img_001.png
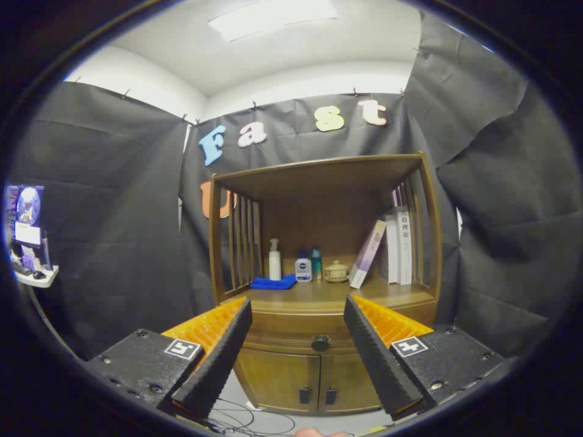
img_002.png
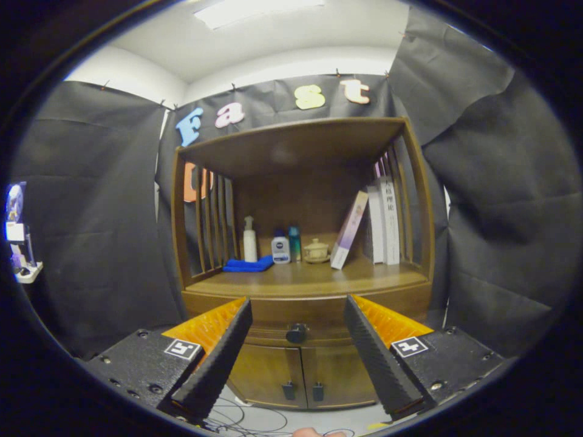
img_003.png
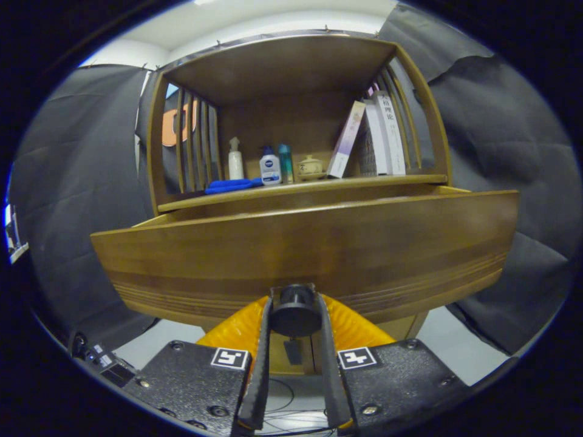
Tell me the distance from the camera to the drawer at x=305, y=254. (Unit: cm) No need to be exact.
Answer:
14 centimeters
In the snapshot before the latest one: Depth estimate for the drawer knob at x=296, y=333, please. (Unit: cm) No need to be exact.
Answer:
29 centimeters
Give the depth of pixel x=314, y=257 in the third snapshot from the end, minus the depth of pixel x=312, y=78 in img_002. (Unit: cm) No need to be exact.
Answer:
-43 centimeters
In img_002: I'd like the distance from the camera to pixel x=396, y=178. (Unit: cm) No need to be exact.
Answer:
45 centimeters
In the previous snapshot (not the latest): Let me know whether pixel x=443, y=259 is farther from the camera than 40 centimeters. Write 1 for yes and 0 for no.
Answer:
1
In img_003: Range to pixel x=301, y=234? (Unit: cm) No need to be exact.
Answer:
13 centimeters
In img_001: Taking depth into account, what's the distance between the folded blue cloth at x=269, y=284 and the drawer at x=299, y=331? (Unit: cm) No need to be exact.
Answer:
27 centimeters
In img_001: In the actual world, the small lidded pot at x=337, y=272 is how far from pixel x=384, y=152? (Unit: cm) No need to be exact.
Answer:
94 centimeters
